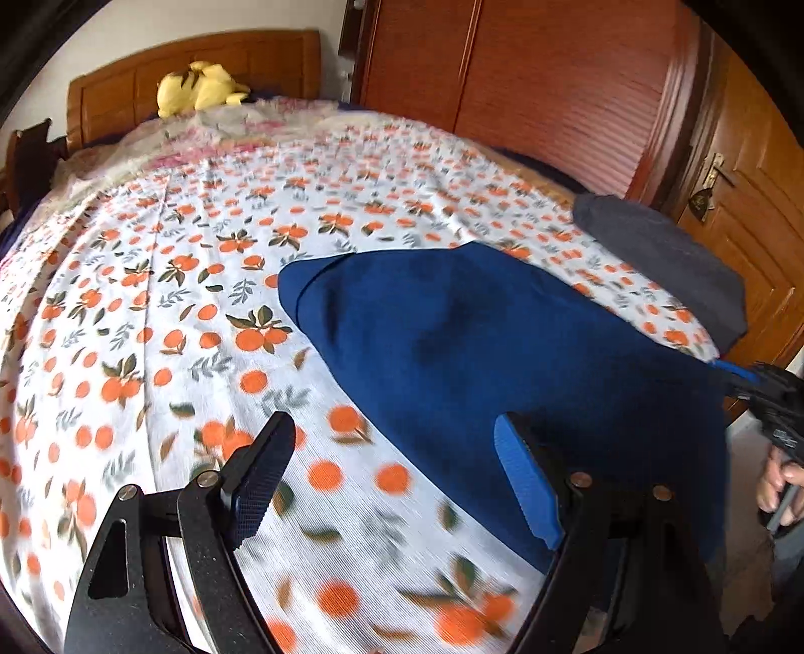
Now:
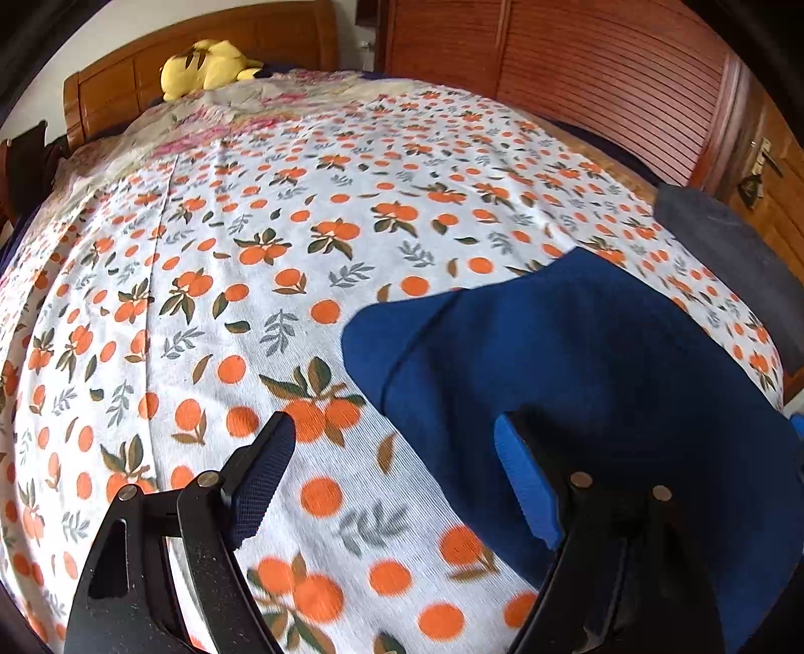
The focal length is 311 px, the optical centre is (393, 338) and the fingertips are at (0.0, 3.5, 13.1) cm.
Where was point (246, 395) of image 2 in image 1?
[216, 326]
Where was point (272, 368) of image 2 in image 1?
[234, 311]
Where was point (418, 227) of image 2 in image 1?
[351, 231]
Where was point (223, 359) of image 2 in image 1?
[202, 307]
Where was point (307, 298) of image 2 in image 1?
[263, 272]
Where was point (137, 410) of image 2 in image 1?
[135, 339]
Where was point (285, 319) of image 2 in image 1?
[247, 284]
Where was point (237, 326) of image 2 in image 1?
[214, 288]
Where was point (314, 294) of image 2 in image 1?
[268, 270]
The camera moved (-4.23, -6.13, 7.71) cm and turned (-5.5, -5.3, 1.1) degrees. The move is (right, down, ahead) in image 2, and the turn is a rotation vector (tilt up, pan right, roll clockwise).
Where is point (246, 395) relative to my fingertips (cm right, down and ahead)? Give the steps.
Same point in image 1: (216, 326)
Lens distortion: too large to triangulate
Depth: about 15.8 cm
Right of the camera: about -8.2 cm
Down from the camera: about 3.2 cm
From the fingertips = (right, down, depth) - fingertips = (-8.2, 3.2, 15.8) - (0.0, 3.5, 13.1) = (-8.2, -0.3, 2.7) cm
Between the fingers? no
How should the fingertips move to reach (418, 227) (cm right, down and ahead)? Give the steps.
Same point in image 1: (351, 231)
Lens distortion: too large to triangulate
Depth: about 26.0 cm
Right of the camera: about 2.3 cm
Down from the camera: about -9.8 cm
From the fingertips = (right, down, depth) - fingertips = (2.3, -9.8, 26.0) - (0.0, 3.5, 13.1) = (2.3, -13.3, 12.9) cm
Between the fingers? no
